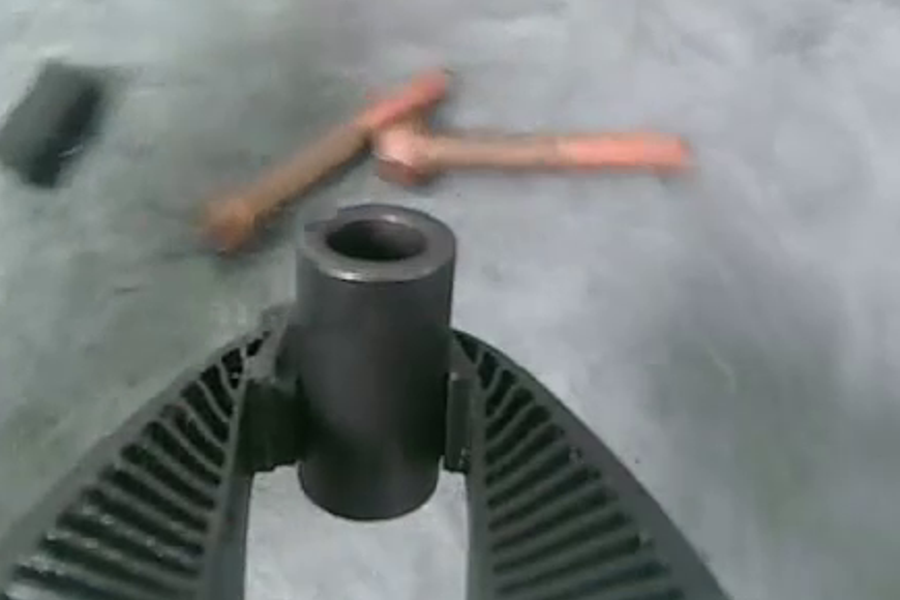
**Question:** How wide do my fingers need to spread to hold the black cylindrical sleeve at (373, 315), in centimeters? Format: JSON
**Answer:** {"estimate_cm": 2.0}

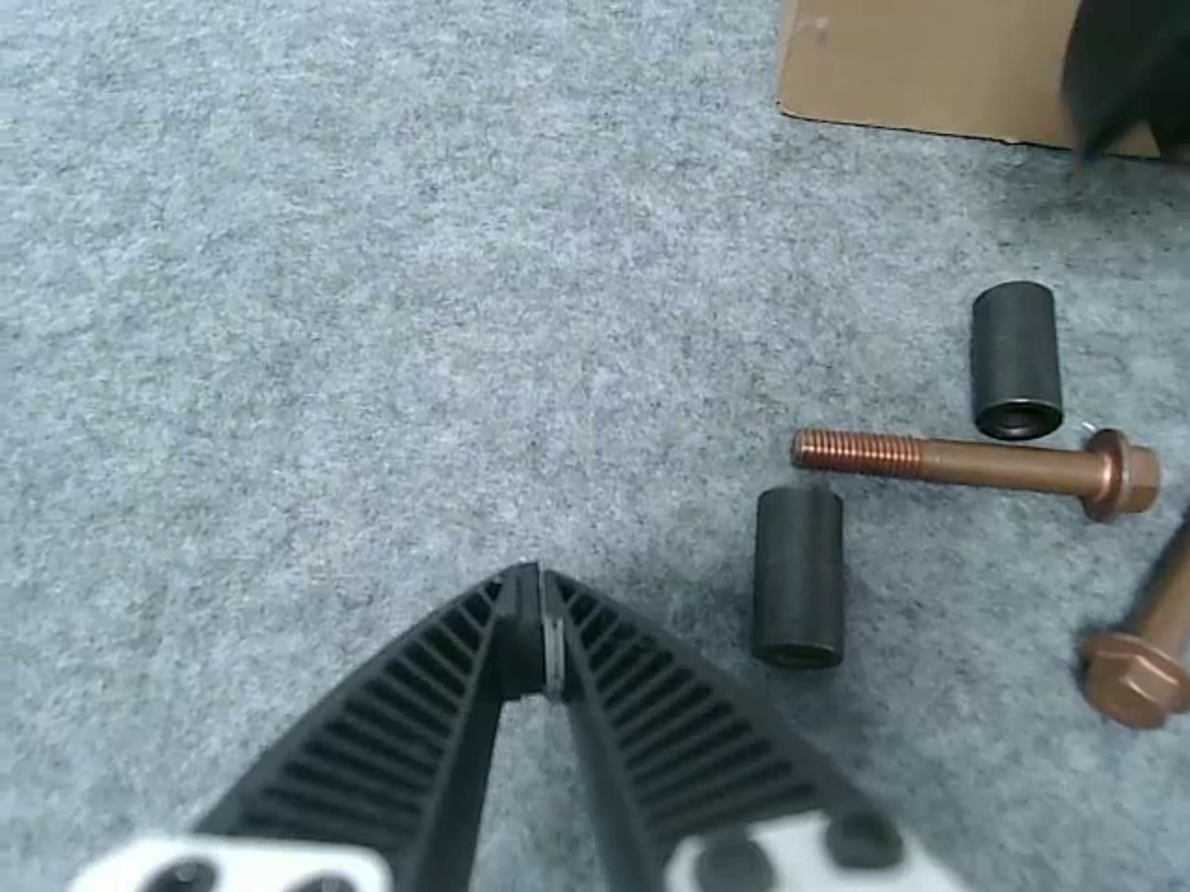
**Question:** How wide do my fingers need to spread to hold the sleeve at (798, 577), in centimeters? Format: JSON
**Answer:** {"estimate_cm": 1.5}

